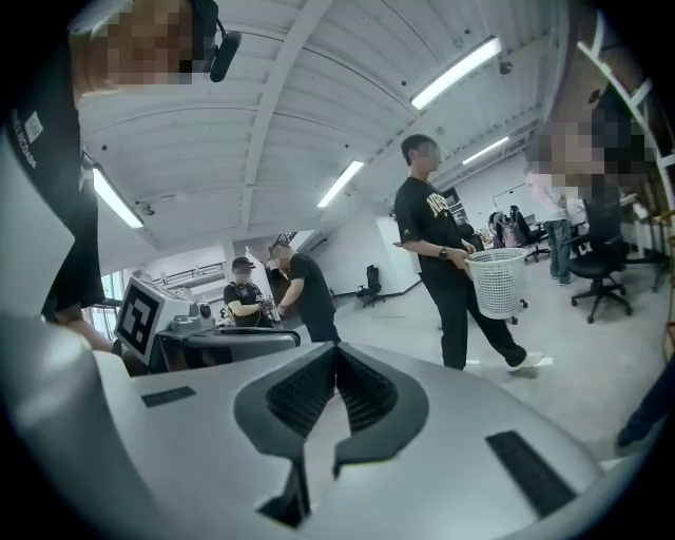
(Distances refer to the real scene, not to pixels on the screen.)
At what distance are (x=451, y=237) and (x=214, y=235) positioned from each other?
3924 mm

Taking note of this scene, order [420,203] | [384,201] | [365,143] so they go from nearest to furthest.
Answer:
1. [420,203]
2. [365,143]
3. [384,201]

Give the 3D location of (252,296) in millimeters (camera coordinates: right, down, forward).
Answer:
(-900, 336, 1536)

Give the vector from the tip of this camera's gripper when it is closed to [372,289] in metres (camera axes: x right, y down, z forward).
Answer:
(0.990, 0.660, 4.401)

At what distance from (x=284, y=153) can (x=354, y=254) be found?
3.61 meters

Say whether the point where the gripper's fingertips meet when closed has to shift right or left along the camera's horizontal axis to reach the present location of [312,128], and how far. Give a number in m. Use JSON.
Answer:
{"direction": "left", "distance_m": 0.318}

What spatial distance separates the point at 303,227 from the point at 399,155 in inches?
111.35

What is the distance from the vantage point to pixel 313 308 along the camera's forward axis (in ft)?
4.62

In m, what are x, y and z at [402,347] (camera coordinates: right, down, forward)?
(0.797, 1.037, 1.792)

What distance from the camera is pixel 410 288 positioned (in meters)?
4.44

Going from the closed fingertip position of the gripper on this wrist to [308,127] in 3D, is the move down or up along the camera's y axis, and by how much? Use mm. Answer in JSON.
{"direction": "up", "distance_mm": 1755}

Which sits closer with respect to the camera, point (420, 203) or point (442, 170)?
point (420, 203)

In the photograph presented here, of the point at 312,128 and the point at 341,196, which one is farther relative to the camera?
the point at 341,196

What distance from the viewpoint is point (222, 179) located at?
5.989 feet

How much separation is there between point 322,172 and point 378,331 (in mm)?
2917

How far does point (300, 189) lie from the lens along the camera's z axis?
2.82m

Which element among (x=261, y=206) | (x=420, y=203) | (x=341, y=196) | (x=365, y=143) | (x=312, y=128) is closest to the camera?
(x=420, y=203)

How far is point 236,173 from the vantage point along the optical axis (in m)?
1.86

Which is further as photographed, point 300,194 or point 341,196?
point 341,196

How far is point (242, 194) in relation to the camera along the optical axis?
230.6cm

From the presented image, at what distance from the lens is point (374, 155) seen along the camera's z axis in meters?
2.52

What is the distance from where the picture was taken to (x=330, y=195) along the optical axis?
8.751ft

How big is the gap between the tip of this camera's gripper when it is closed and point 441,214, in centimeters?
97.8

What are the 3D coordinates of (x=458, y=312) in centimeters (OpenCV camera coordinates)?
(70.3, 28.3, 79.1)

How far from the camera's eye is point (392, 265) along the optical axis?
4.25m

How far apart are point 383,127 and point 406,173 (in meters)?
1.84

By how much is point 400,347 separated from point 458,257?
1.58m
